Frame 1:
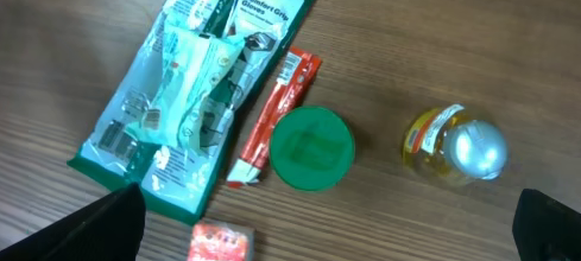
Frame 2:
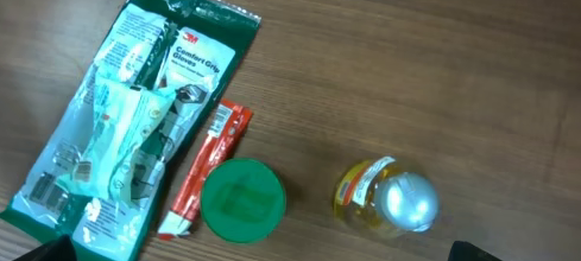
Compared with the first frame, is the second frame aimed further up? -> yes
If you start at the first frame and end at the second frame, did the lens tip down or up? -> up
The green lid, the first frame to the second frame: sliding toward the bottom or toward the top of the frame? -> toward the bottom
